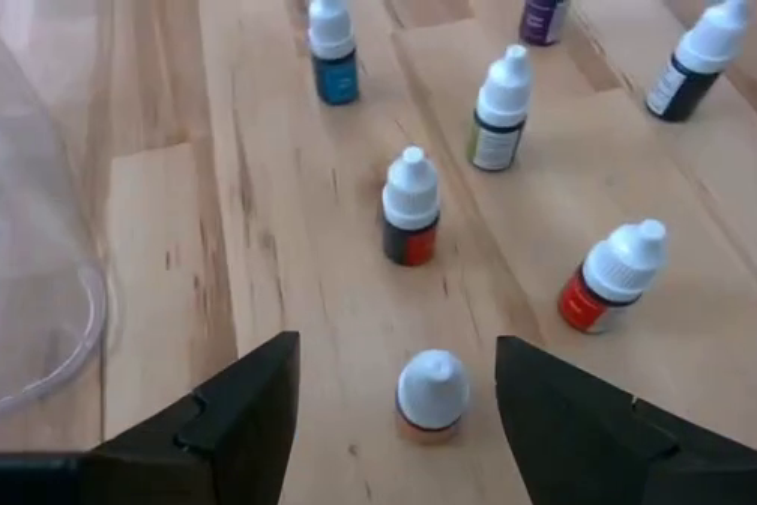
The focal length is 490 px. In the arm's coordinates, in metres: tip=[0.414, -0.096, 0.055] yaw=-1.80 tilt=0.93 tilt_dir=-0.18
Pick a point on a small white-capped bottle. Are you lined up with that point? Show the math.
Small white-capped bottle: pixel (433, 394)
Spot straight below the gripper: (407, 371)
Offset right in the image: about 0.006 m
Offset up in the image: about -0.006 m
Image right, in the arm's axes = (cos(yaw), sin(yaw)) = (cos(-1.80), sin(-1.80)) = (-0.227, -0.974)
Image up, in the arm's axes = (-sin(yaw), cos(yaw)) = (0.974, -0.227)
Move = offset right * image right + offset up * image up = 0.006 * (-0.227, -0.974) + (-0.006) * (0.974, -0.227) = (-0.007, -0.004) m
Target = tip + move = (0.414, -0.096) + (-0.007, -0.004) = (0.407, -0.100) m
Distance to move = sqrt((-0.007)^2 + (-0.004)^2) = 0.008 m
Lined up (within 0.02 m)? 0.008 < 0.02, so yes
